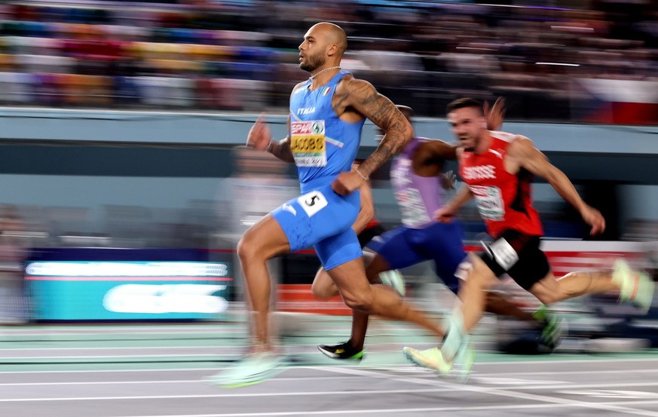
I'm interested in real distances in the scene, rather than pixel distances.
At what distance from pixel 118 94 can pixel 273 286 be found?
38.6 feet

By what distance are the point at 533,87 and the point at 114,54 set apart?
20.3ft

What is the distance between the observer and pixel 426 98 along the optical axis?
28.0 meters

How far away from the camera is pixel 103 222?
100 feet

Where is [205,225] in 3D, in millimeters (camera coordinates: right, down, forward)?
(-1842, 247, 29281)

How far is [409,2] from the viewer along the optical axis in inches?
1164

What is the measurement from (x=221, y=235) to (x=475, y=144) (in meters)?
12.2

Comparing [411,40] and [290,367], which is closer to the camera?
[290,367]

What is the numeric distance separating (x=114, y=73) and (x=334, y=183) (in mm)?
17215

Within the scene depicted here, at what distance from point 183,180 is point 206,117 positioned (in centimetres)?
237

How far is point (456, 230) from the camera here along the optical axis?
13.8 metres

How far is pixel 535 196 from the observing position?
31.2m

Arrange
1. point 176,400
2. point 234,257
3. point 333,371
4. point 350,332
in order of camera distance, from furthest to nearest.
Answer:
1. point 234,257
2. point 350,332
3. point 333,371
4. point 176,400

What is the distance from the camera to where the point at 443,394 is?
11.4m

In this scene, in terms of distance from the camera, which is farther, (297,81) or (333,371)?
(297,81)

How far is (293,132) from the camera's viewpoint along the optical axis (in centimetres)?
1095

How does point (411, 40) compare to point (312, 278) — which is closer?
point (312, 278)

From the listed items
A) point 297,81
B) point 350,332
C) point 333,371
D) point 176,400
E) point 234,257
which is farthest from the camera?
point 297,81

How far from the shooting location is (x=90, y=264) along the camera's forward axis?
69.8ft

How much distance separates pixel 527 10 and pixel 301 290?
30.8 ft

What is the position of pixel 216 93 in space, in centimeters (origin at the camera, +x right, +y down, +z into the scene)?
(-161, -165, 2811)

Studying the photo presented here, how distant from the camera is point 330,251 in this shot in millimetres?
10867

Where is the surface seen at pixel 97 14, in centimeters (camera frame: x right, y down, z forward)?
(-330, -276, 2803)
